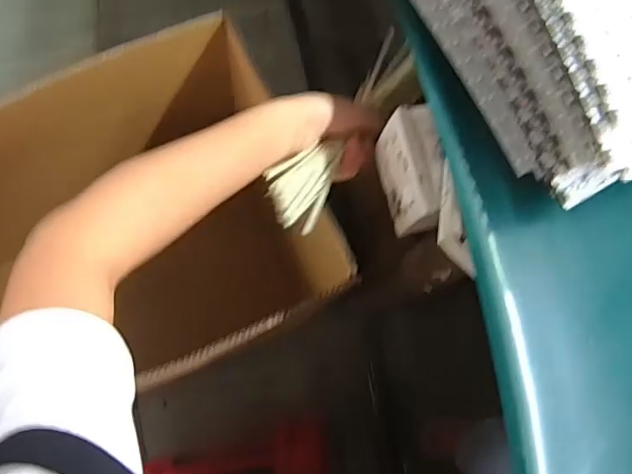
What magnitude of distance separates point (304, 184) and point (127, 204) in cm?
16.4

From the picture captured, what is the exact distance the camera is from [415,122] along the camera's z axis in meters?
0.412

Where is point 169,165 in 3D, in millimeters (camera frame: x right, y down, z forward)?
(-102, -50, 366)

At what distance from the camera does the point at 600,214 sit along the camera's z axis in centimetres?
36.3

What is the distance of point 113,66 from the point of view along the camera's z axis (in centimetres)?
59.5

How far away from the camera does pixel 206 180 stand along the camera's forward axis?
382 mm

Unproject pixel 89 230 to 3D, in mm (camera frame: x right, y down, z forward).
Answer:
(-139, -3, 314)

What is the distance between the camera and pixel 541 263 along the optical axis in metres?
0.352

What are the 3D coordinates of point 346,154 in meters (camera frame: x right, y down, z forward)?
(0.028, -0.075, 0.488)

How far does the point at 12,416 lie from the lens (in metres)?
0.203

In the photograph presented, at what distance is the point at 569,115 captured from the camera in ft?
0.999

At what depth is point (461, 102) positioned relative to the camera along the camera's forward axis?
0.377m

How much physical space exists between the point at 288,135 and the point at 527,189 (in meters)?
0.196

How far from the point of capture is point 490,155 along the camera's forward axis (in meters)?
0.368
